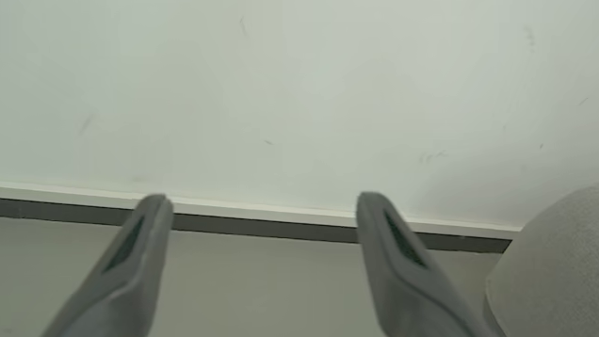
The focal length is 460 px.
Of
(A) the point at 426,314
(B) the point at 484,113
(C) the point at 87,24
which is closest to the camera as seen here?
(A) the point at 426,314

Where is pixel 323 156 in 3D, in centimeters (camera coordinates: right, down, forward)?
(3.9, -2.0, 77.8)

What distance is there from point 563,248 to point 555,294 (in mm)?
57

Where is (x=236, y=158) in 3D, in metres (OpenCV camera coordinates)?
(-0.103, -0.017, 0.748)

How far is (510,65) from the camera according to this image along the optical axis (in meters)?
0.747

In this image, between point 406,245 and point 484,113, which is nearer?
point 406,245

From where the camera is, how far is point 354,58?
2.263 feet

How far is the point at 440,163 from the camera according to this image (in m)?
0.832

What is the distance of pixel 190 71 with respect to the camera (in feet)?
2.133

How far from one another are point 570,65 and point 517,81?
8.6 centimetres

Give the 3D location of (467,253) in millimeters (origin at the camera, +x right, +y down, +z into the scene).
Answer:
(334, 170, 951)

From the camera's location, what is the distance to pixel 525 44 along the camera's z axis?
730 mm

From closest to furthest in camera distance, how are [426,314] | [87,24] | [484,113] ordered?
1. [426,314]
2. [87,24]
3. [484,113]

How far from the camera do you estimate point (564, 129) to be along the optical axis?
2.761 feet

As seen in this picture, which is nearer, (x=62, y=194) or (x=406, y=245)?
(x=406, y=245)

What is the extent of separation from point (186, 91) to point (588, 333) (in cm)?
58.7

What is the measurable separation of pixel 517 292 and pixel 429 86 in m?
0.323

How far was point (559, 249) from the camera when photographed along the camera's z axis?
1.949ft

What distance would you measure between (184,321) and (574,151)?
0.745 meters

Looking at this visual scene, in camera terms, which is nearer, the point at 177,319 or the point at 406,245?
the point at 406,245

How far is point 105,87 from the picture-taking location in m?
0.638

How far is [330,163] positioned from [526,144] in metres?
0.350

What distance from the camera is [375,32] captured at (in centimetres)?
67.2
